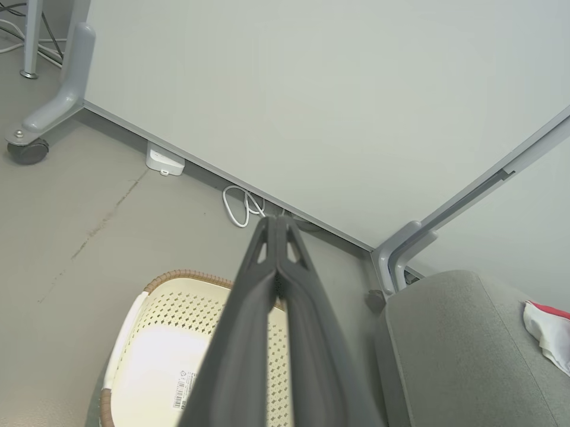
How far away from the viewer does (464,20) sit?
1.723ft

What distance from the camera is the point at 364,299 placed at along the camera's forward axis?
885 millimetres

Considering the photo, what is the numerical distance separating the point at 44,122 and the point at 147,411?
0.57 meters

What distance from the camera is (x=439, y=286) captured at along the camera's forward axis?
0.63 m

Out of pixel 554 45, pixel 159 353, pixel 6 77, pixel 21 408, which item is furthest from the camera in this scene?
pixel 6 77

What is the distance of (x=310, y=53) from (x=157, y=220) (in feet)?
1.61

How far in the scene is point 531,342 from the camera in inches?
18.68

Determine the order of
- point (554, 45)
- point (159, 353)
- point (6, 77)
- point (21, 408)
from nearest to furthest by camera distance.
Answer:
point (21, 408)
point (159, 353)
point (554, 45)
point (6, 77)

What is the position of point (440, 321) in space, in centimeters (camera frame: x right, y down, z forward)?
(30.6, 21.3, 57.1)

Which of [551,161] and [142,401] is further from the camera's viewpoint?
[551,161]

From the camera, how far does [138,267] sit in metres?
0.56

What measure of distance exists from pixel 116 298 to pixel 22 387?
16.7 centimetres

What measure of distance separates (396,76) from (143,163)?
639mm

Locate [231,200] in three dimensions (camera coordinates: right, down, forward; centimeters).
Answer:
(-15.3, -3.8, 83.3)

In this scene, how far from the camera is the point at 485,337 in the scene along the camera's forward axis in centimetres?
49.7

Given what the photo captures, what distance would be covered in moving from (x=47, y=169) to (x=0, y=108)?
0.662 ft

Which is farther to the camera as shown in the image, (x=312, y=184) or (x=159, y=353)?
(x=312, y=184)

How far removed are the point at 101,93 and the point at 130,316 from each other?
56.2 centimetres

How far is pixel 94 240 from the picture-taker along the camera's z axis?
1.786ft

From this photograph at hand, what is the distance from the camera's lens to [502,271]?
3.254 feet

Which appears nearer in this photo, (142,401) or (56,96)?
(142,401)

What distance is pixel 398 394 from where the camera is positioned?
0.58 meters

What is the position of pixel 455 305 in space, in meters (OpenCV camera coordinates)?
(0.332, 0.180, 0.564)
